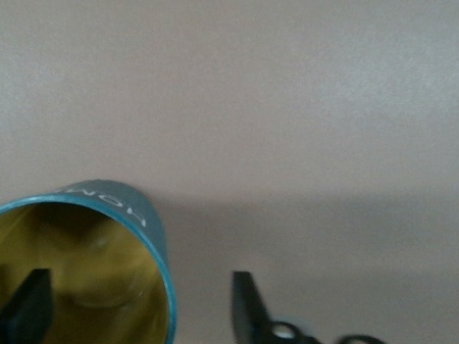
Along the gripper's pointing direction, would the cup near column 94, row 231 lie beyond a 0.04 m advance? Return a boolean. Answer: true
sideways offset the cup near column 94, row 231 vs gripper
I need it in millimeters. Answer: left 33 mm
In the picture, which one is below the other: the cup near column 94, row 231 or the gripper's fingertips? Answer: the gripper's fingertips
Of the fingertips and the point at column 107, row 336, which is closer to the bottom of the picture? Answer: the point at column 107, row 336
